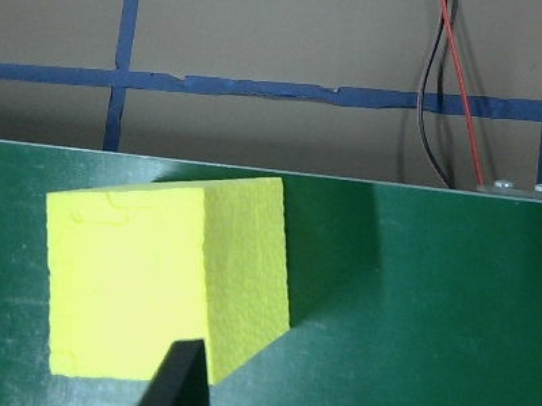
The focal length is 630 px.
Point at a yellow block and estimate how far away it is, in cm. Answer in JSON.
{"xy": [157, 264], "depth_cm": 19.7}
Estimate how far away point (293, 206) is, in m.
0.249
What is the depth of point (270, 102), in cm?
33.6
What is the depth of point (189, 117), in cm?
34.9
